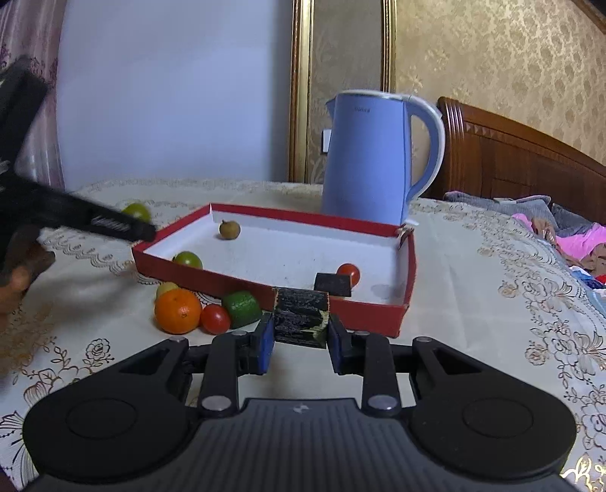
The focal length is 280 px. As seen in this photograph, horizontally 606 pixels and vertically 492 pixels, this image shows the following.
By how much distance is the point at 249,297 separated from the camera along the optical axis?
0.800 feet

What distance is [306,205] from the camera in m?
0.57

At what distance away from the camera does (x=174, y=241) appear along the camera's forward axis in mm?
380

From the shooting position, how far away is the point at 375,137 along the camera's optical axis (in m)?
0.40

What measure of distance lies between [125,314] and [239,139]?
1.02 m

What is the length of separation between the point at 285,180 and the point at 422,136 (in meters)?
0.63

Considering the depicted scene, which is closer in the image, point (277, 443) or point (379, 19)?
point (277, 443)

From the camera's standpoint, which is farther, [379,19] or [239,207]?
[379,19]

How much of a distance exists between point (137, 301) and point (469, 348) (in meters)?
0.34

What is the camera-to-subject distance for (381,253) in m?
0.38

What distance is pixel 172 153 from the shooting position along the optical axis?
1113mm

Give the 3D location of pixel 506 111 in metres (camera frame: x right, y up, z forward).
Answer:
(1.032, 0.708, 1.009)

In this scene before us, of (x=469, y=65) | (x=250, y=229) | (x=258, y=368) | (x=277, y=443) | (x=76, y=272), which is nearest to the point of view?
(x=277, y=443)

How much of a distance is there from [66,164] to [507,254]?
1809 mm

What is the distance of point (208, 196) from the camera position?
621 mm

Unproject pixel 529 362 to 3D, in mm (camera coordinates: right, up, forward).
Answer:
(218, -105, 188)

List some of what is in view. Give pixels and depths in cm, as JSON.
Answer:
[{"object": "dark striped block", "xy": [301, 316], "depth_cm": 13.2}]

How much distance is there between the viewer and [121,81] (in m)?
0.94
